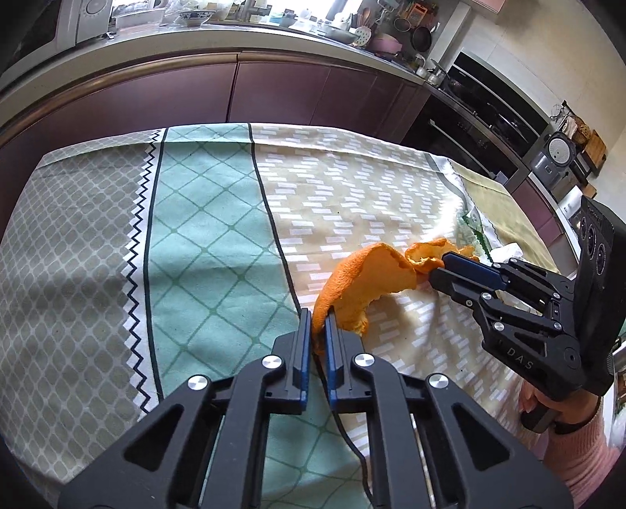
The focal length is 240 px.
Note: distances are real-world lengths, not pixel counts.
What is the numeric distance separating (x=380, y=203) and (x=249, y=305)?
0.162 meters

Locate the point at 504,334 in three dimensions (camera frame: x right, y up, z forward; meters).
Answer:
(0.106, -0.046, 0.100)

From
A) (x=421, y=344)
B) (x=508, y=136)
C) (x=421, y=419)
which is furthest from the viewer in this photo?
(x=508, y=136)

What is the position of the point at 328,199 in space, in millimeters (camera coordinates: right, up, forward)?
(10, 45, 201)

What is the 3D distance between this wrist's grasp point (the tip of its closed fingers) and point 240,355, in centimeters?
4.7

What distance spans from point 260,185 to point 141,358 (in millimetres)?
148

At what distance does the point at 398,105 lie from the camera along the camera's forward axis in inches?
48.31

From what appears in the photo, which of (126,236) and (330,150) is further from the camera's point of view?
(330,150)

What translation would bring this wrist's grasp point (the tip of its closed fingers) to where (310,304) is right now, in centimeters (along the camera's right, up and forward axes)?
(-0.4, 0.4, 0.9)

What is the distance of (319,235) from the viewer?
17.3 centimetres

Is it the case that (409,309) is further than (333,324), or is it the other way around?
(409,309)

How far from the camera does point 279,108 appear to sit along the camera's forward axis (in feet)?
1.901

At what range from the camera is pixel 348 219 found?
19.4 centimetres

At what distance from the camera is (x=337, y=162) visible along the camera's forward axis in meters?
0.239

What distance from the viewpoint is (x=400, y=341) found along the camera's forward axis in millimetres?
144

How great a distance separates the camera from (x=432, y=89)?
1.175 meters

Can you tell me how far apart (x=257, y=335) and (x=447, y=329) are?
0.144 m

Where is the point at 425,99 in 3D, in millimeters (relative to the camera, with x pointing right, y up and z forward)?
(723, 1016, 1236)

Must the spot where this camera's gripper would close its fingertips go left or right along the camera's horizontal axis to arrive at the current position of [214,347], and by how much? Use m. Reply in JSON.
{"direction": "left", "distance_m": 0.051}

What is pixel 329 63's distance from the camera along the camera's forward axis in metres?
0.561

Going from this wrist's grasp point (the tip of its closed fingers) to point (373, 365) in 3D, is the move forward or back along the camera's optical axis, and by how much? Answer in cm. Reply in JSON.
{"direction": "back", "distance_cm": 5.5}

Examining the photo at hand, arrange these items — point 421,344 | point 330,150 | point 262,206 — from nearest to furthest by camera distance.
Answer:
point 421,344 → point 262,206 → point 330,150

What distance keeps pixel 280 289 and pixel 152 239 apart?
87 millimetres

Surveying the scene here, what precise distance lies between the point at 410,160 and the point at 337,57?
534 mm

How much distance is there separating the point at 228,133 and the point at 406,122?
1594 mm

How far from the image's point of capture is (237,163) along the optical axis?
18.8 centimetres

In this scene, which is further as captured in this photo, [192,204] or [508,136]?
[508,136]
